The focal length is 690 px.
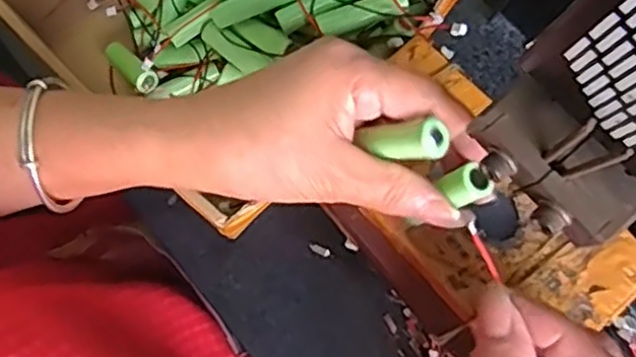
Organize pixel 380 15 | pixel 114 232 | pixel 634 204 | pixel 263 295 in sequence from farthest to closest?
pixel 114 232 > pixel 263 295 > pixel 380 15 > pixel 634 204

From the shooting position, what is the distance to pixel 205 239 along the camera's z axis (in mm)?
417

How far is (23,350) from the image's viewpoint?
24.7 centimetres

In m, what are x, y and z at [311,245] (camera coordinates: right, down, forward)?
(-0.005, 0.039, 0.417)

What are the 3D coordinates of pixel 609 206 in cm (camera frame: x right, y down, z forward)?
(9.0, 0.8, 22.9)

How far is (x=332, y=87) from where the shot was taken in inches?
10.18

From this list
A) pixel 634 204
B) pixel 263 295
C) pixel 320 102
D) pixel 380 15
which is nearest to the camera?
pixel 634 204

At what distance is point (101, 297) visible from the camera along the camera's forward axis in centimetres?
33.9

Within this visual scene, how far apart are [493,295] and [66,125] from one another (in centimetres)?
18.1

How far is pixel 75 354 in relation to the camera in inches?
10.53

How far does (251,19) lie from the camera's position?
14.70 inches

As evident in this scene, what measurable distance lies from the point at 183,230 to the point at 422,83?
20.8 cm

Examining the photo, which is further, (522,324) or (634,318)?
(634,318)

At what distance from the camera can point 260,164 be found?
26.1cm

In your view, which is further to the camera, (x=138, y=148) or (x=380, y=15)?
(x=380, y=15)

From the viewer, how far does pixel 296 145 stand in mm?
259

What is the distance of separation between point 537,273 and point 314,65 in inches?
5.65

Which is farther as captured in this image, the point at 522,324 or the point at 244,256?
the point at 244,256

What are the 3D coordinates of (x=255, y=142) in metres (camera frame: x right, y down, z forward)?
(-0.024, -0.014, 0.259)

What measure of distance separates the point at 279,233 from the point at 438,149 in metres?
0.174

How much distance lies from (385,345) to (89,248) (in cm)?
20.8

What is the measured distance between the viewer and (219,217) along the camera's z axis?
348mm

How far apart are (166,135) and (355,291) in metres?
0.187
